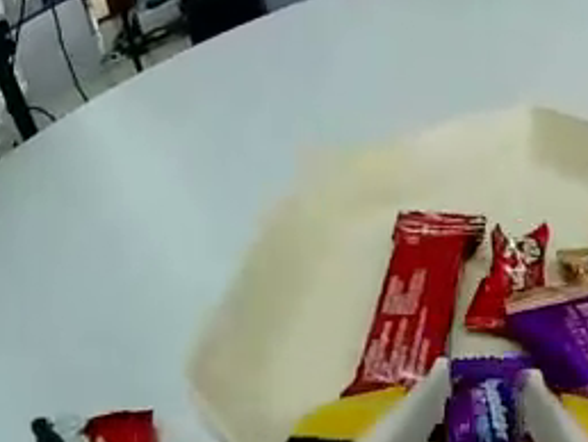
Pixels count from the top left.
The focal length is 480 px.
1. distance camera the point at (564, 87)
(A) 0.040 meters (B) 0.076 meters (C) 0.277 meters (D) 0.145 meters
C
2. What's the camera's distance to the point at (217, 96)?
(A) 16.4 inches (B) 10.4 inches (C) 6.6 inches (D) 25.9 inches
A
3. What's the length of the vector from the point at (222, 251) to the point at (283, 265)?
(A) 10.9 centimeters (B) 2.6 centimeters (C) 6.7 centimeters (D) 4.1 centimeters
C
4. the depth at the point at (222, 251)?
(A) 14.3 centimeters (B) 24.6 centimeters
B
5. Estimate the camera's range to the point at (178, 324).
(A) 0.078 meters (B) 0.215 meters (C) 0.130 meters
B
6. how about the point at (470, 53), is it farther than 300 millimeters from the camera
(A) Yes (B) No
A
